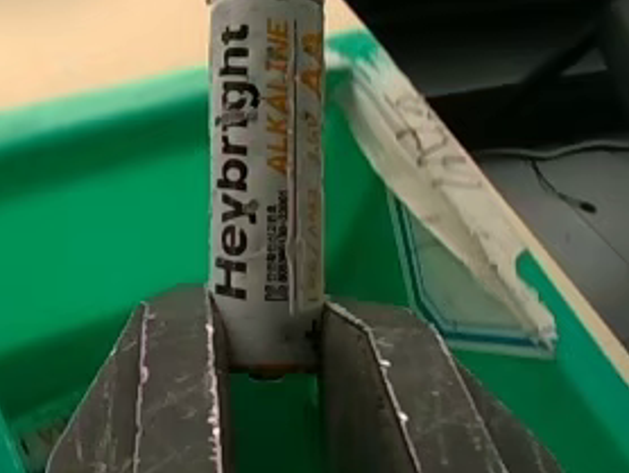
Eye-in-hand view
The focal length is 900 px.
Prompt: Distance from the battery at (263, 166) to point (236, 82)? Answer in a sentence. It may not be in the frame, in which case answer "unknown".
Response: I'd say 10 mm.

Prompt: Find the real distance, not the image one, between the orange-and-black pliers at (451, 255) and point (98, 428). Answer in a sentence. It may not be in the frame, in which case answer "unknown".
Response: unknown

